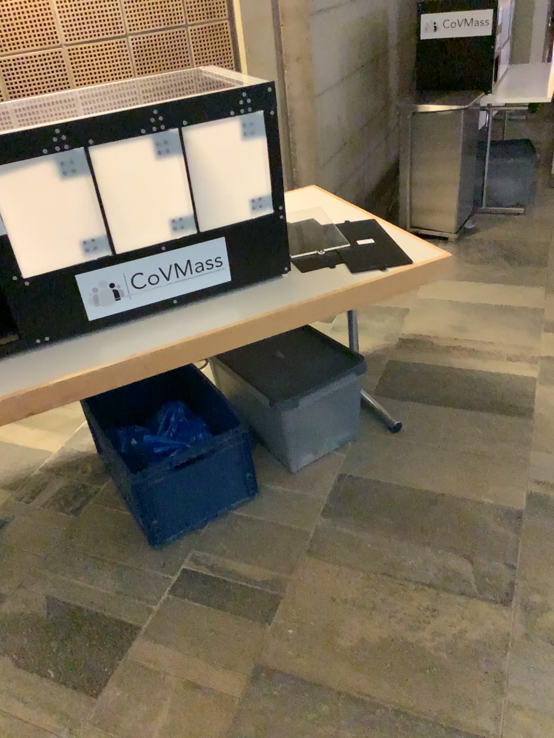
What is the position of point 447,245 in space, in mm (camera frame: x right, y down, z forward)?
(1011, -684, 3621)

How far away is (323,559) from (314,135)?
2463 mm

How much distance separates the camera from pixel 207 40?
256 cm

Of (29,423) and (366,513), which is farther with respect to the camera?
(29,423)

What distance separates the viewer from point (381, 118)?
4.79 meters

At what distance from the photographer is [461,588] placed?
66.7 inches

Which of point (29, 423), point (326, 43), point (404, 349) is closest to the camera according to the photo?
point (29, 423)

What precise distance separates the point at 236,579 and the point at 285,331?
0.85 meters

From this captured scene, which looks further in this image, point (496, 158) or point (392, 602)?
point (496, 158)

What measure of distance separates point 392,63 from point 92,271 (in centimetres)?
402

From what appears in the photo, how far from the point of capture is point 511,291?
309 cm

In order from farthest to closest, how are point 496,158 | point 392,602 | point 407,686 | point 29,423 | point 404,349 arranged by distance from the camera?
point 496,158
point 404,349
point 29,423
point 392,602
point 407,686

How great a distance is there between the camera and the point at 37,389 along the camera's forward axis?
4.76 feet

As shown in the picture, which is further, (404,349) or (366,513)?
(404,349)

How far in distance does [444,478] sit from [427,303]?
1269 millimetres

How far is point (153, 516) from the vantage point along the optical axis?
74.5 inches

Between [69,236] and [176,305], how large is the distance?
355mm

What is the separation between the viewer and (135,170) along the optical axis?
4.84 feet

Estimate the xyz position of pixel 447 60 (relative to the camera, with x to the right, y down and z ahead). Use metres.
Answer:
(1.02, -1.78, 3.64)

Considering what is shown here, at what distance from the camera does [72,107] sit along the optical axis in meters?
1.61

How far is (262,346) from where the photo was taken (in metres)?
2.19

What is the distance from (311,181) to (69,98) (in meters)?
1.90

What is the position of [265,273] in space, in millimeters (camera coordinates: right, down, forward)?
(-30, -252, 1771)
